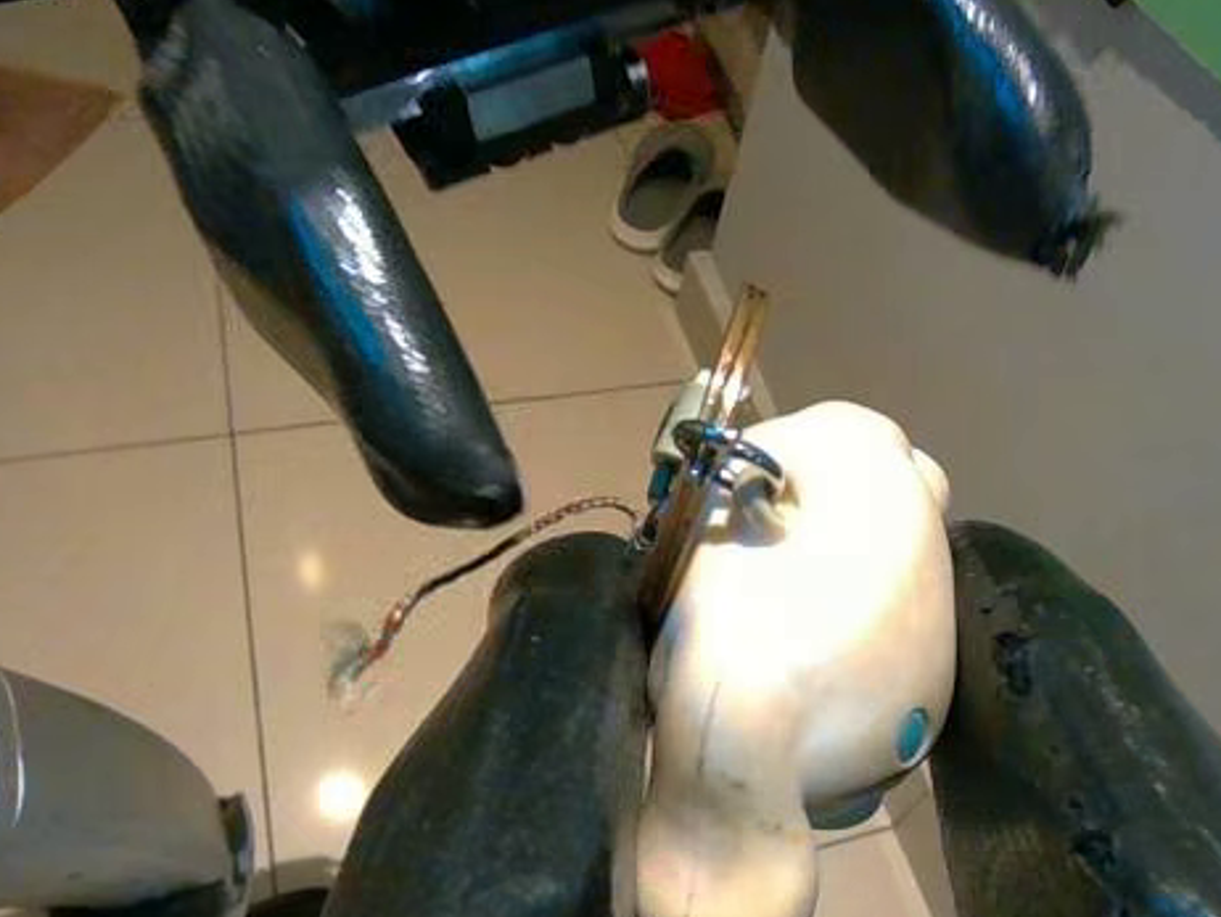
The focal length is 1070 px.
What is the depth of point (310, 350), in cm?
9.9
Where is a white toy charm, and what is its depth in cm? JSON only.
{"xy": [802, 654], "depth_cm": 7.7}
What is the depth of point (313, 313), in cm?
9.6
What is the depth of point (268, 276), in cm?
10.0
